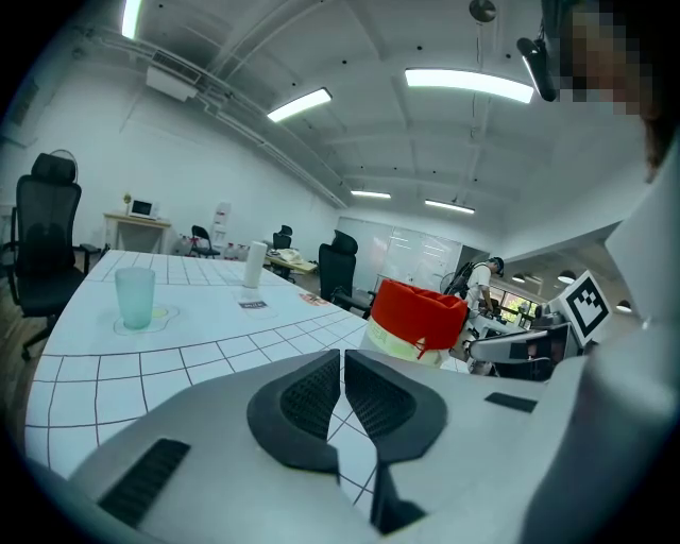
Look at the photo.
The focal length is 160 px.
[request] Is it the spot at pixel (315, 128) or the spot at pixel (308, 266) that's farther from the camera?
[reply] the spot at pixel (315, 128)
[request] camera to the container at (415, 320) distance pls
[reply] 0.24 m
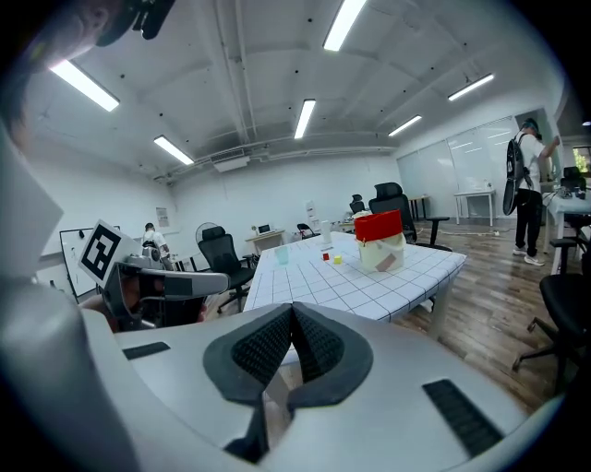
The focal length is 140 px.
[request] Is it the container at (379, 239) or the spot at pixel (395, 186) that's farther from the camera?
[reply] the spot at pixel (395, 186)
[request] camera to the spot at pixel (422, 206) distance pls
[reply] 3.82 m
